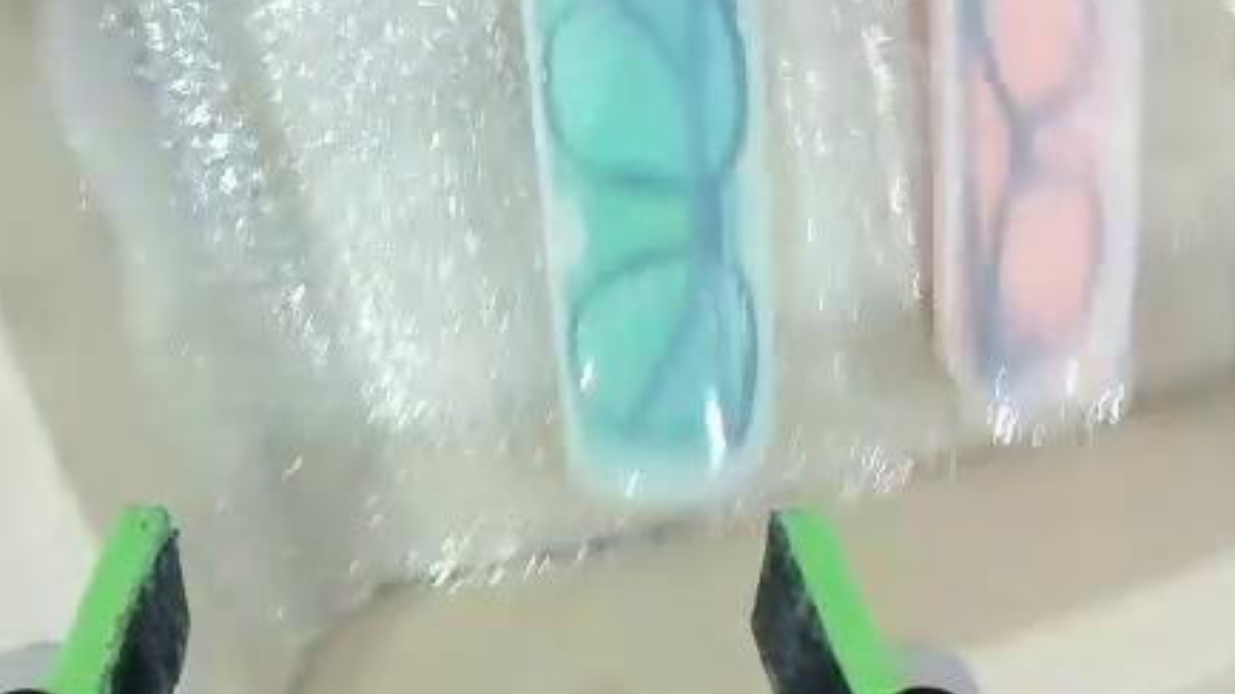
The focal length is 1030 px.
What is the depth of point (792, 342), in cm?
29.9
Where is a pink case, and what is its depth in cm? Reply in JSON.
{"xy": [1034, 180], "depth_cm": 25.6}
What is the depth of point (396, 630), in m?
0.306
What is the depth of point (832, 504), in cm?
30.5
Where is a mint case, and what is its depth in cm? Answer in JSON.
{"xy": [650, 211], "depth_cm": 25.8}
